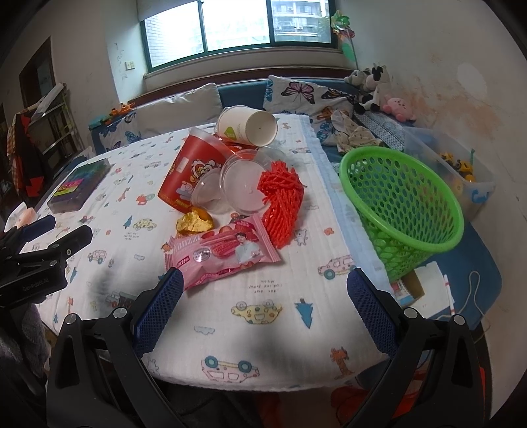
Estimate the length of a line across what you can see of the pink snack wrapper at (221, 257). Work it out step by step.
Real size ≈ 5.7 cm
Edges: (213, 229), (227, 276)
Size in pixels = √((227 - 213)² + (276 - 229)²) = 49 px
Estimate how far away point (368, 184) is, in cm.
43.6
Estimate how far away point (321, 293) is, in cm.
19.9
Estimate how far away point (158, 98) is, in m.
1.397
